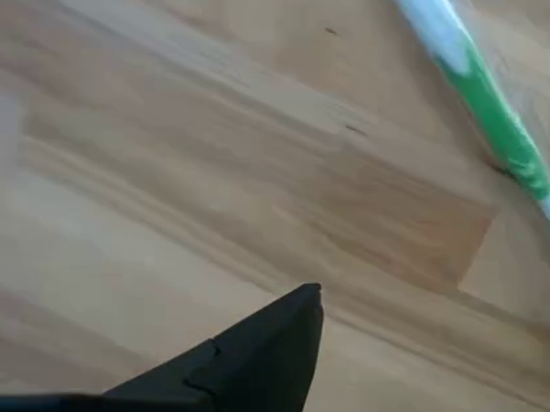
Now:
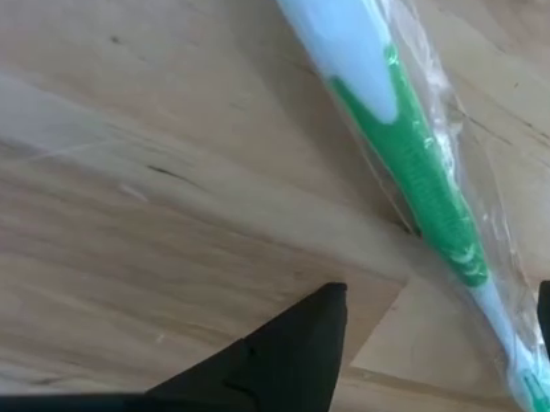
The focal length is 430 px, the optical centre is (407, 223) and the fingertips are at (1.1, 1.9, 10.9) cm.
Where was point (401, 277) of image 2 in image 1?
[494, 207]
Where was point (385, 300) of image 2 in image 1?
[482, 226]
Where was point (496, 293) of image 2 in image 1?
out of view
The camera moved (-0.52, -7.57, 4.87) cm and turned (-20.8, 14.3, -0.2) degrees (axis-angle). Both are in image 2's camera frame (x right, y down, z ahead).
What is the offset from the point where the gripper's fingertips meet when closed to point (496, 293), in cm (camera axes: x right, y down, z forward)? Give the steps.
In image 1: out of view, so can't triangulate
Estimated depth: about 9.3 cm
Right of the camera = (x - centre x) * depth / focal length = (496 - 407) * 9.3 / 430 = 1.9 cm
Down from the camera = (y - centre y) * depth / focal length = (293 - 223) * 9.3 / 430 = 1.5 cm
From the fingertips = (right, down, depth) - fingertips = (1.9, 1.5, 9.3) - (1.1, 1.9, 10.9) = (0.8, -0.4, -1.6) cm
Between the fingers? yes
